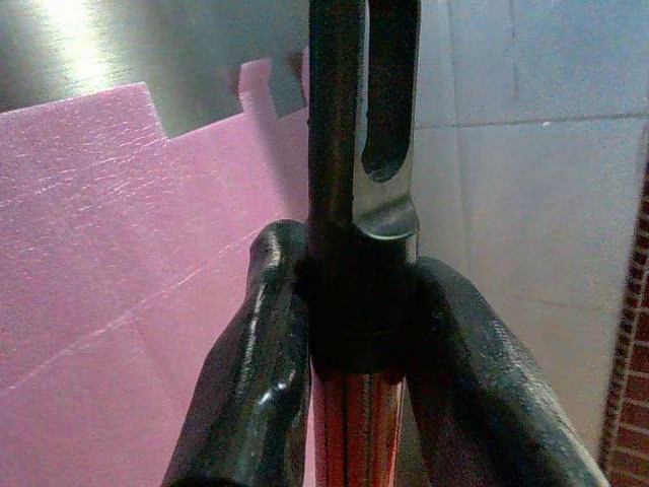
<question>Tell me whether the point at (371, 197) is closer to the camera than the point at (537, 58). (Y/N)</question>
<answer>Y</answer>
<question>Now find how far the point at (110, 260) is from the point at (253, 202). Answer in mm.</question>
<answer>112 millimetres</answer>
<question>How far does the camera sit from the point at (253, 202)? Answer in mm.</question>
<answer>311 millimetres</answer>
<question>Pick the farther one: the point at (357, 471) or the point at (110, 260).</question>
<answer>the point at (110, 260)</answer>
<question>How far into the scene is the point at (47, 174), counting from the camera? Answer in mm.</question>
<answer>199 millimetres</answer>
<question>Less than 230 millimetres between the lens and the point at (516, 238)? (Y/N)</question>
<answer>N</answer>
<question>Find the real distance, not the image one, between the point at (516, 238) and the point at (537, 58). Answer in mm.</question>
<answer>200 millimetres</answer>
